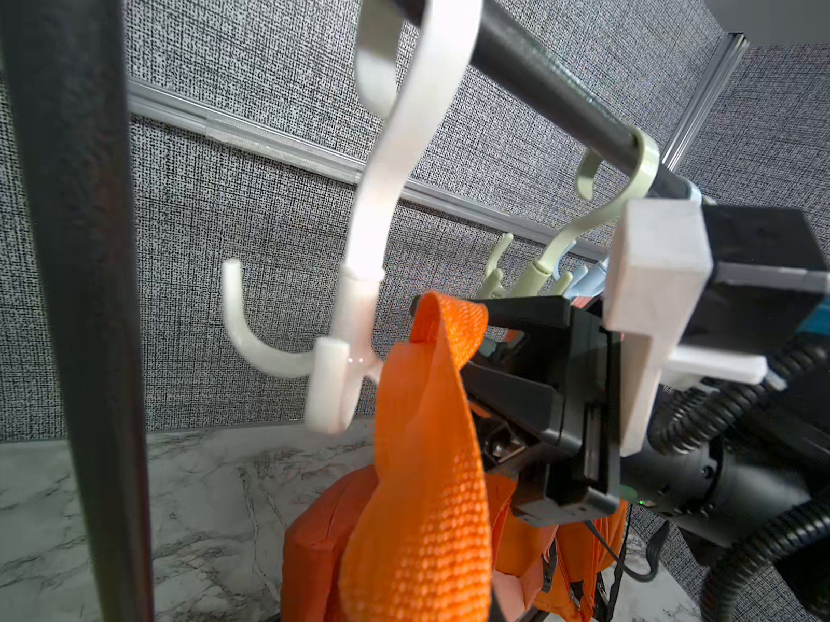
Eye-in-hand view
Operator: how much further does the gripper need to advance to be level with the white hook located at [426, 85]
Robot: 0.9 inches.
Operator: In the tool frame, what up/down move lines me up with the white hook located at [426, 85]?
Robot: Up: 3.8 inches.
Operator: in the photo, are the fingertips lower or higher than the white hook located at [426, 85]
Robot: Lower.
